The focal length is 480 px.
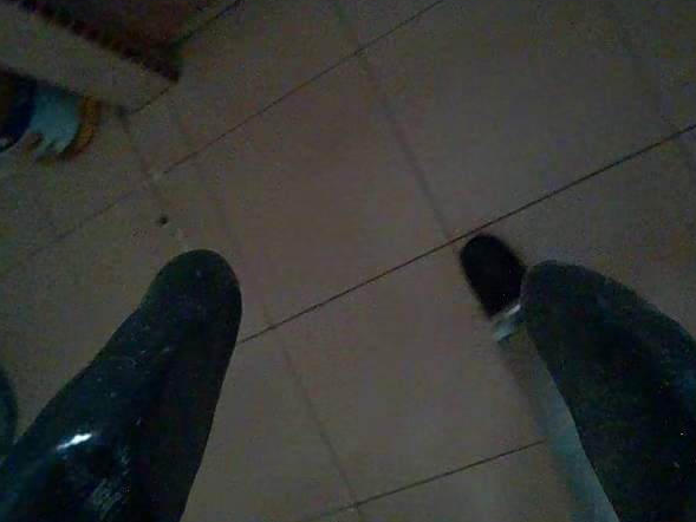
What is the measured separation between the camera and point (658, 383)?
0.204 ft

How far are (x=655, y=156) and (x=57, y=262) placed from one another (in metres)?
0.928

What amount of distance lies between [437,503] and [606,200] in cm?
48.7

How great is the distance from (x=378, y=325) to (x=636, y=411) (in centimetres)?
64.0

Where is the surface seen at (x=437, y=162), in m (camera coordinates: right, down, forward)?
(0.123, -0.135, 0.656)

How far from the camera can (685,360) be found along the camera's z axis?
6.3 centimetres

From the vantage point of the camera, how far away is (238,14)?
0.710m

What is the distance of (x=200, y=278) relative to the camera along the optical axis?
88 millimetres

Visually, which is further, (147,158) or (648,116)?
(147,158)

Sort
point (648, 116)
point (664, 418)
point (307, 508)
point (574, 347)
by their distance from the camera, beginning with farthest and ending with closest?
point (307, 508) > point (648, 116) > point (574, 347) > point (664, 418)

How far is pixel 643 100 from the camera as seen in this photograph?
58.3 centimetres

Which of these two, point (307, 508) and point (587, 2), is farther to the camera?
point (307, 508)

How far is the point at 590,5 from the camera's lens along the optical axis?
591 mm

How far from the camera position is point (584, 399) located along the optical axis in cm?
8.0

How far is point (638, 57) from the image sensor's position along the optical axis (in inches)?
22.81

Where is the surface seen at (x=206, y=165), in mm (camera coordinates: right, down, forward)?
(-218, -147, 751)

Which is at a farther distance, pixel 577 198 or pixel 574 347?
pixel 577 198

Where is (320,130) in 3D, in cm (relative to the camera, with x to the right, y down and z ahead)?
(-3.9, -18.8, 69.7)

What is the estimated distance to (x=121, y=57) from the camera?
633 millimetres

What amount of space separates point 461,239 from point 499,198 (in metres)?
0.073

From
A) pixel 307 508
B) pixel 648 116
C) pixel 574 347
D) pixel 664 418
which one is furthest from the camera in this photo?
pixel 307 508

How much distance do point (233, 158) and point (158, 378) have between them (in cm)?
71.3

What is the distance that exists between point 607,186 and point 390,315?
0.336 meters
